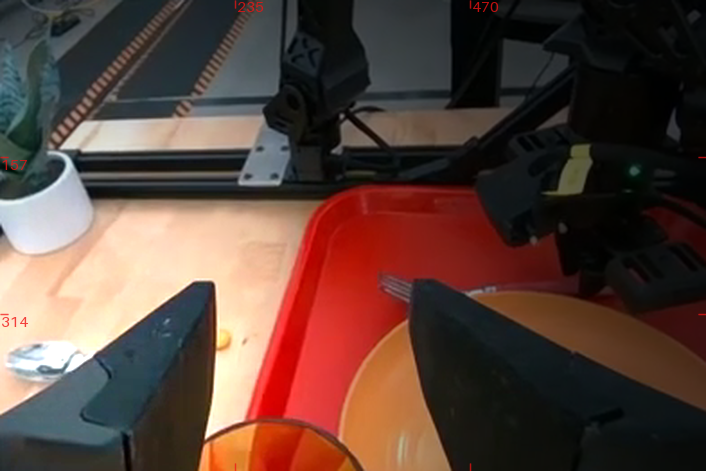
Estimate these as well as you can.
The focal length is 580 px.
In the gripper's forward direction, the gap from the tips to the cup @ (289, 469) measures 10.7cm.
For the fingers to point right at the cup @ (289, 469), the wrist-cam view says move down.
